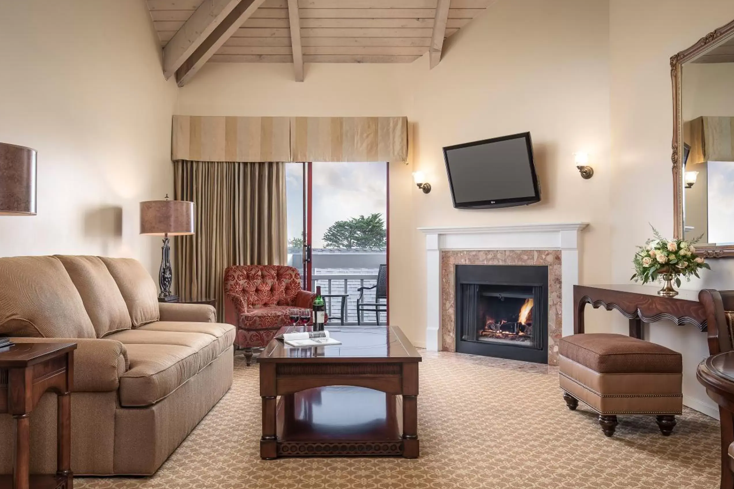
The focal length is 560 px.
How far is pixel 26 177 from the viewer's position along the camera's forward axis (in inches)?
84.6

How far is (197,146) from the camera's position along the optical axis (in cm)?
602

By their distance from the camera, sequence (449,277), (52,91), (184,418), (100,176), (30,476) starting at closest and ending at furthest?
(30,476)
(184,418)
(52,91)
(100,176)
(449,277)

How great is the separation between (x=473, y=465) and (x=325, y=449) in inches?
28.0

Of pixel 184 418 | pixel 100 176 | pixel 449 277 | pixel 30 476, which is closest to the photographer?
pixel 30 476

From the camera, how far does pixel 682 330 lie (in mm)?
3720

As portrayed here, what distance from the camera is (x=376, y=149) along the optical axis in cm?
601

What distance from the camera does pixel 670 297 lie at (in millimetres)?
3071

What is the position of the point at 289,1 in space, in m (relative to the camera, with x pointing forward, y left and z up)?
(5.32, 0.73, 2.27)

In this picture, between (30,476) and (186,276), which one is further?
(186,276)

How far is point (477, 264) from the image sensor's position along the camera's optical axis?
559 cm

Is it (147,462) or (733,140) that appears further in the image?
(733,140)

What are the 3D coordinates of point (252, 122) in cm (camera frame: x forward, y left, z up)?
(605, 123, 130)

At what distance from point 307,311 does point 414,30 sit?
120 inches

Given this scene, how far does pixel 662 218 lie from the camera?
154 inches

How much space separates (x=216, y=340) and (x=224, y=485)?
1366mm

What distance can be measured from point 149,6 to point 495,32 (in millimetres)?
3299

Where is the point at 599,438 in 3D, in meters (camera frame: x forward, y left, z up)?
(2.98, -1.24, -1.04)

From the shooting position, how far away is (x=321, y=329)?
3423mm

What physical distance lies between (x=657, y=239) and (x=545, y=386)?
133 centimetres

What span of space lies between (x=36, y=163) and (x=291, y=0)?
11.8ft

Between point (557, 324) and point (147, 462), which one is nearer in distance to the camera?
point (147, 462)

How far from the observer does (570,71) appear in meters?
4.97
